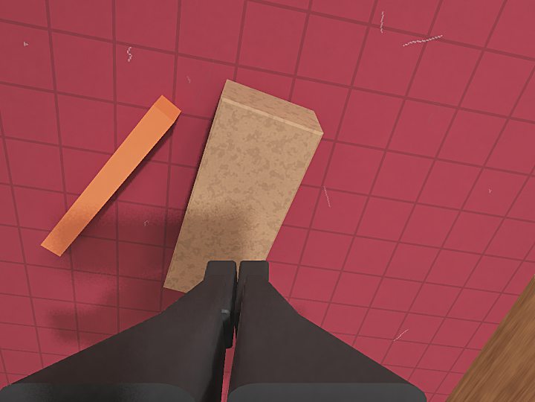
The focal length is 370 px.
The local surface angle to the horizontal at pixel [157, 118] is 0 deg.
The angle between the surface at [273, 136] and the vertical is 90 deg.
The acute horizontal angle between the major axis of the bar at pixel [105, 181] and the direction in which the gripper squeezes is 46 deg.
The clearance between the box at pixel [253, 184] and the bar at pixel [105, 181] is 13 mm.
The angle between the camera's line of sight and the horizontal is 60 deg.
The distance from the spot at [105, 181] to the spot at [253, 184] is 57 mm.
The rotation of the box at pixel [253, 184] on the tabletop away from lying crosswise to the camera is 70 deg.
